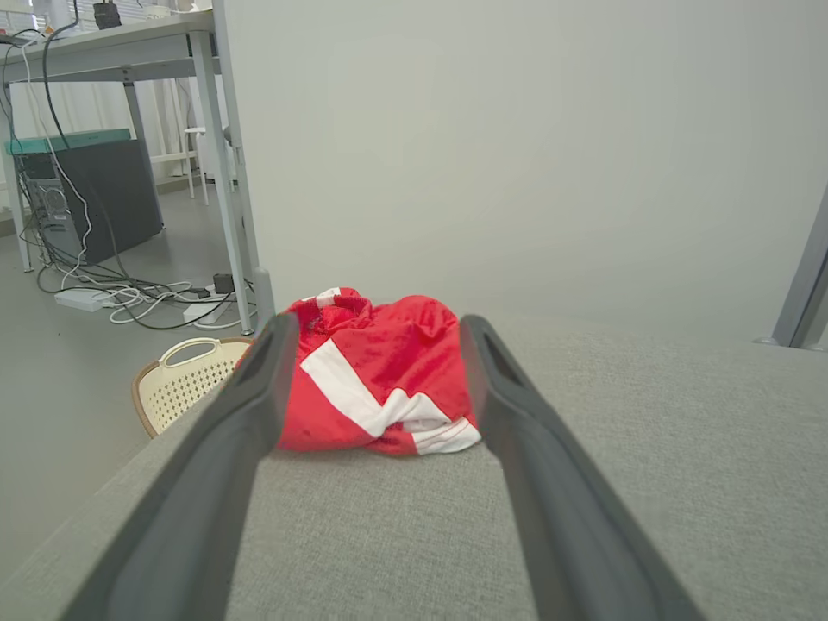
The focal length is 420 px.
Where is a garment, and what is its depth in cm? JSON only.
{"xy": [379, 398], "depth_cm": 30.1}
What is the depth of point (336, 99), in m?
0.76
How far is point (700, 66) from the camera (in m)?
0.56
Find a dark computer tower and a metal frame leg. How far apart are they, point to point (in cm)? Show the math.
Dark computer tower: at (103, 165), depth ≈ 172.3 cm
Metal frame leg: at (198, 37), depth ≈ 91.2 cm
Offset across the image ≈ 78.2 cm
Depth offset = 172.3 - 91.2 = 81.1 cm
Distance = √(offset across the image² + depth offset²) = √(78.2² + 81.1²) = 112.7 cm
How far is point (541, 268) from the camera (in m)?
0.75
